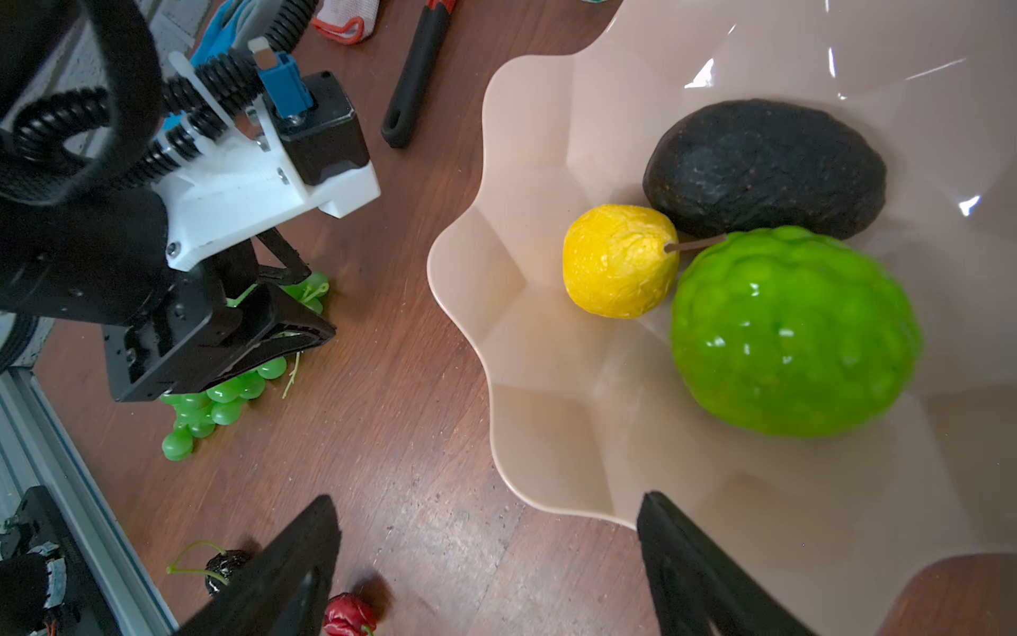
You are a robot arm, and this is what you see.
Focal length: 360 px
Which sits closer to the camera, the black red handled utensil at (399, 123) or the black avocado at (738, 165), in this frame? black avocado
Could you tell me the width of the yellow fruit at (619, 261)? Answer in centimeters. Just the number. 5.0
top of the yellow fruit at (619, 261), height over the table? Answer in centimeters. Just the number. 6.5
